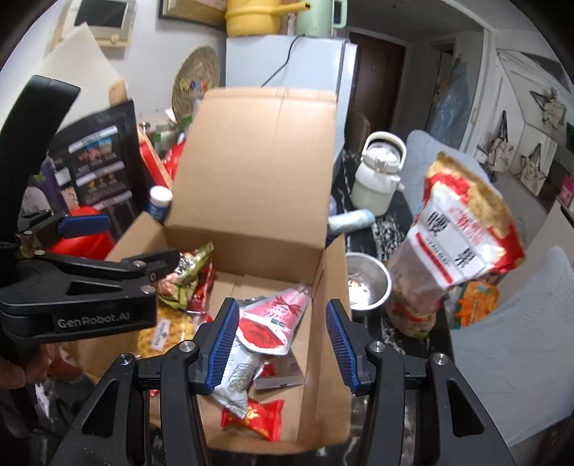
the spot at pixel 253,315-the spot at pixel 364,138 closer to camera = The spot at pixel 253,315
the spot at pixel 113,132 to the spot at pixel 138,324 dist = 28.5 cm
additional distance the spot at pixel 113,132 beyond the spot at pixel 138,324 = 12.6 cm
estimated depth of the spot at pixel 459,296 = 96.7 cm
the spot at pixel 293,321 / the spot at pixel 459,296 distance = 127.0 cm
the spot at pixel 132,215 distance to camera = 28.8 cm
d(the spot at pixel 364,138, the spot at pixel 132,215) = 85.2 cm
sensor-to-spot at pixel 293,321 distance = 25.4 cm
